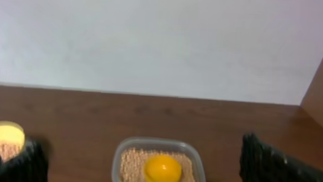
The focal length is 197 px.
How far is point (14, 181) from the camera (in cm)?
7.4
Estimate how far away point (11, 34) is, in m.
0.57
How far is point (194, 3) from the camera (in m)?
0.52
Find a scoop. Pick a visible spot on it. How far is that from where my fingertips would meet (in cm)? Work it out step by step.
Where the fingertips would meet: at (137, 160), depth ≈ 9.5 cm
Scoop: at (163, 171), depth ≈ 35.1 cm
Ahead = object depth - fingertip depth = 35.1 - 9.5 = 25.6 cm
Right of the fingertips ≈ 4.7 cm
Down from the fingertips ≈ 11.4 cm
Distance = √(ahead² + right² + down²) = √(25.6² + 4.7² + 11.4²) = 28.4 cm
